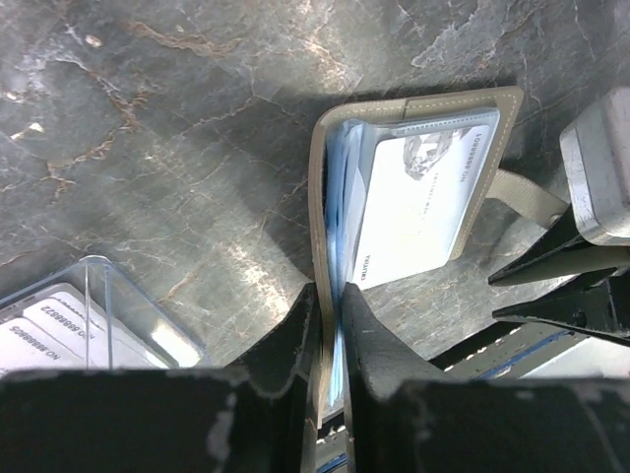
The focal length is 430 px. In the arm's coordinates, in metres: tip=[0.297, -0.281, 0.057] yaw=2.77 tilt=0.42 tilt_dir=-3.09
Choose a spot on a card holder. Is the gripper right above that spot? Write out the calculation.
Card holder: at (406, 104)
Where the gripper would land: (289, 212)
Error right in the image ≈ 0.049 m
Error up in the image ≈ 0.042 m
Image right, in the arm's axes = (cos(yaw), sin(yaw)) = (cos(2.77), sin(2.77)) = (-0.932, 0.363)
Image up, in the arm's axes = (-sin(yaw), cos(yaw)) = (-0.363, -0.932)
Move = error right · image right + error up · image up = 0.049 · (-0.932, 0.363) + 0.042 · (-0.363, -0.932) = (-0.061, -0.021) m
New position = tip + move = (0.297, -0.281) + (-0.061, -0.021) = (0.236, -0.302) m
Length of the move = √((-0.061)² + (-0.021)²) = 0.065 m
Lined up (within 0.02 m)? 0.065 ≥ 0.02, so no
